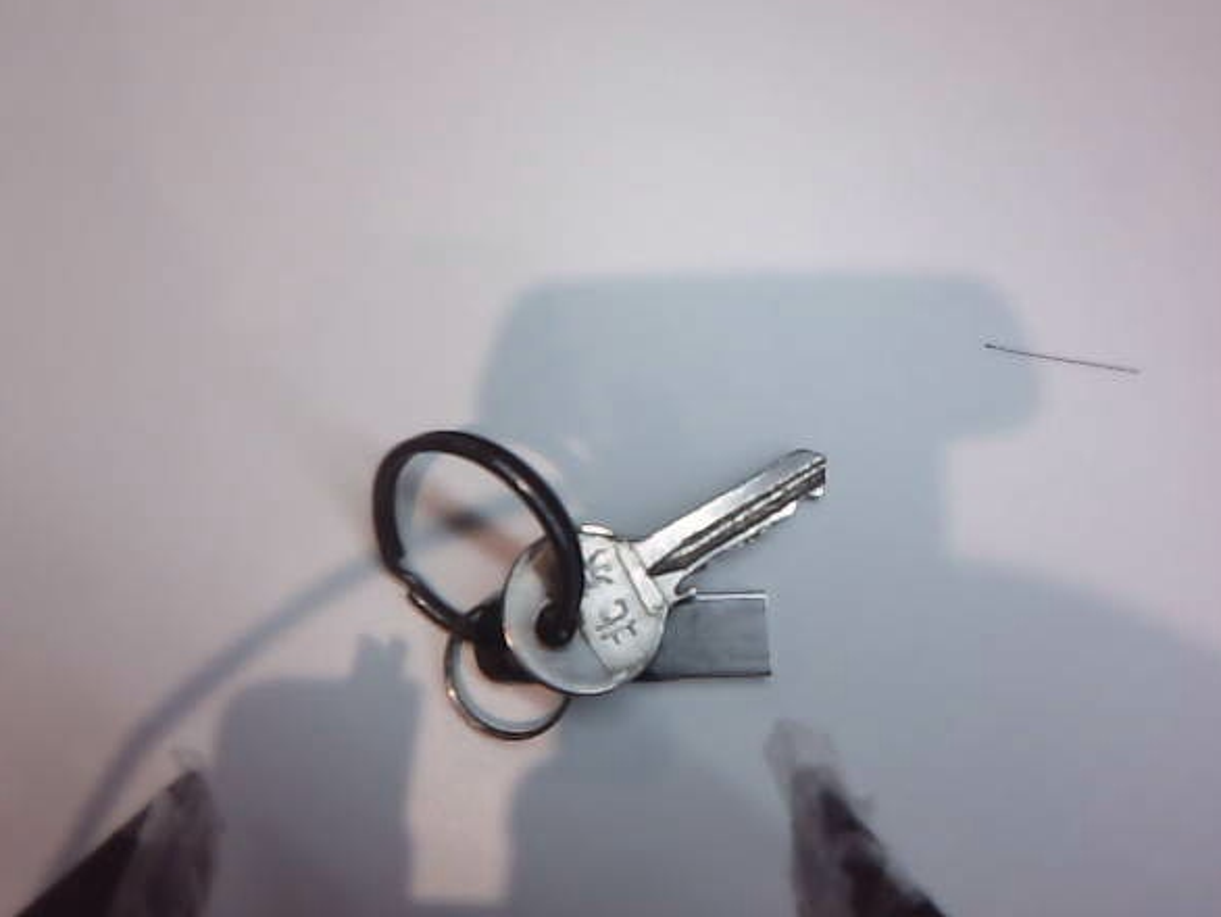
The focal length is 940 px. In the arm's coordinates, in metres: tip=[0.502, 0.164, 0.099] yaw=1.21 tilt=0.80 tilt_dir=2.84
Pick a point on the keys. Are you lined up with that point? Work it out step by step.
Keys: at (590, 588)
Going straight down, the gripper lands at: (553, 739)
Gap right in the image ≈ 0.006 m
Gap up in the image ≈ 0.021 m
Image right, in the arm's axes = (cos(yaw), sin(yaw)) = (cos(1.21), sin(1.21)) = (0.353, 0.936)
Image up, in the arm's axes = (-sin(yaw), cos(yaw)) = (-0.936, 0.353)
Move = gap right · image right + gap up · image up = 0.006 · (0.353, 0.936) + 0.021 · (-0.936, 0.353) = (-0.018, 0.013) m
New position = tip + move = (0.502, 0.164) + (-0.018, 0.013) = (0.484, 0.177) m
Length of the move = √((-0.018)² + 0.013²) = 0.022 m
Lined up (within 0.02 m)? 0.022 ≥ 0.02, so no
